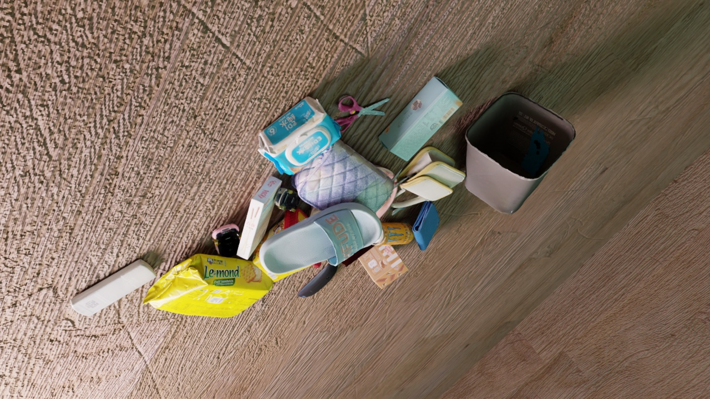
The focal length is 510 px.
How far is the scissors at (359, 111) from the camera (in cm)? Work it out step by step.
Opposite edges: (335, 120), (389, 98)
Physical size across the view ≈ 11.2 cm
Apparent size = √((389 − 335)² + (120 − 98)²) = 58 px
Distance = focal length × physical size / apparent size = 510 × 11.2 / 58 = 98.5 cm
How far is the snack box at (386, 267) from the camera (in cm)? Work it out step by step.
Opposite edges: (371, 247), (394, 280)
Physical size across the view ≈ 10.8 cm
Apparent size = √((394 − 371)² + (280 − 247)²) = 40 px
Distance = focal length × physical size / apparent size = 510 × 10.8 / 40 = 137.7 cm
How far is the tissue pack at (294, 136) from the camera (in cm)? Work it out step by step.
Opposite edges: (268, 159), (327, 114)
Physical size across the view ≈ 13.2 cm
Apparent size = √((327 − 268)² + (159 − 114)²) = 74 px
Distance = focal length × physical size / apparent size = 510 × 13.2 / 74 = 91.0 cm
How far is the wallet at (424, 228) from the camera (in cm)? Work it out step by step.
Opposite edges: (434, 205), (417, 243)
Physical size across the view ≈ 11.4 cm
Apparent size = √((434 − 417)² + (243 − 205)²) = 42 px
Distance = focal length × physical size / apparent size = 510 × 11.4 / 42 = 138.4 cm
